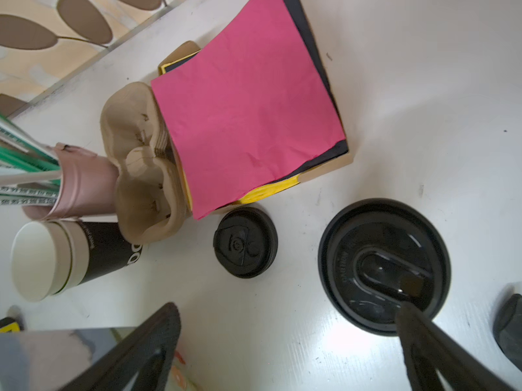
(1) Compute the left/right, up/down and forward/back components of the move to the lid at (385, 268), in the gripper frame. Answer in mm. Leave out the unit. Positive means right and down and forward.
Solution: 66, 23, 47
